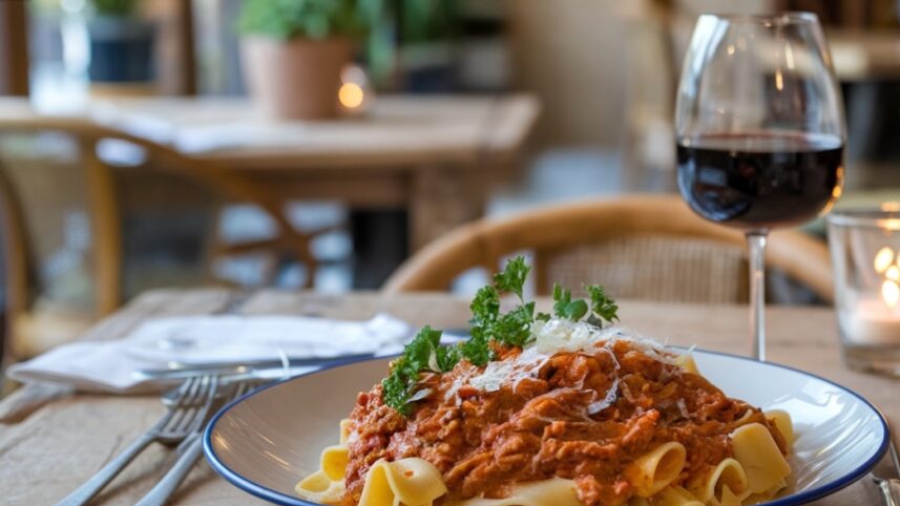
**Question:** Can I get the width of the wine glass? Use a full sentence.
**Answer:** The breadth of the wine glass is about 80 mm.

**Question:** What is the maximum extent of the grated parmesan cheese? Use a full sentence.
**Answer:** The physical length of the grated parmesan cheese comes to roughly 87 mm.

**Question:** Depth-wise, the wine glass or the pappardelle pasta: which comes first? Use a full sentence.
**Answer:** Between the wine glass and the pappardelle pasta, the one closer to the camera is the pappardelle pasta.

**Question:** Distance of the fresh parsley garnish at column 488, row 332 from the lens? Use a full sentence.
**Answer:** The depth of the fresh parsley garnish at column 488, row 332 is 767 mm.

